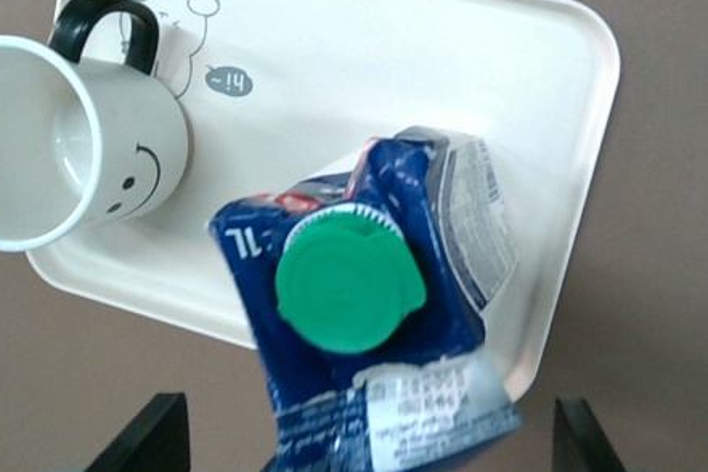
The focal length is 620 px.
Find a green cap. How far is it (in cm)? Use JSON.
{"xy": [347, 280], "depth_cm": 14.0}
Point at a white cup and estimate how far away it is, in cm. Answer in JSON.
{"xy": [37, 143], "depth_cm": 33.8}
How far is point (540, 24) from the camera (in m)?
0.320
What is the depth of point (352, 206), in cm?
14.4
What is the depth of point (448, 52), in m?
0.329
